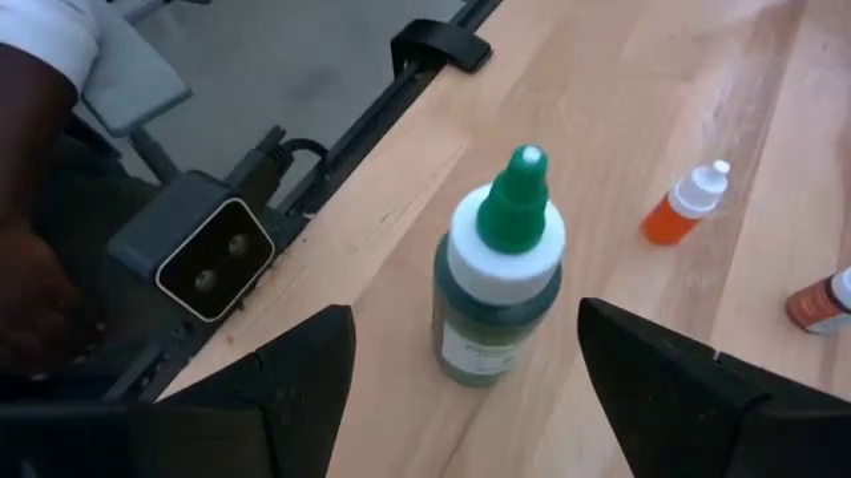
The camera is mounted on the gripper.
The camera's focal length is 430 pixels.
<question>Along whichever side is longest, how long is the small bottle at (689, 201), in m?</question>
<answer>approximately 0.046 m</answer>
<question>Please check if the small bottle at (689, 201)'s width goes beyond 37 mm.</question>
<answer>no</answer>
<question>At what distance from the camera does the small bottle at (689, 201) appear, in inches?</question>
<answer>approximately 7.1 in</answer>
